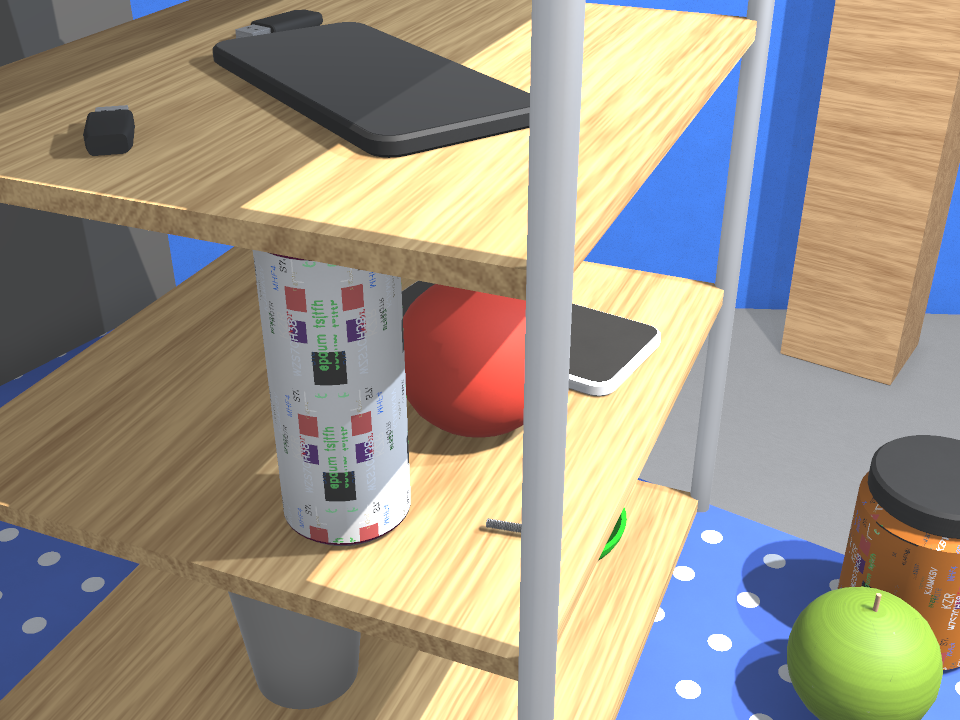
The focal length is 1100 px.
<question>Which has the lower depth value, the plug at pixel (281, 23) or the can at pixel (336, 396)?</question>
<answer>can</answer>
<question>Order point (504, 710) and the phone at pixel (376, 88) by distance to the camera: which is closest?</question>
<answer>phone at pixel (376, 88)</answer>
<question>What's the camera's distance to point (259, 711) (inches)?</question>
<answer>22.3</answer>
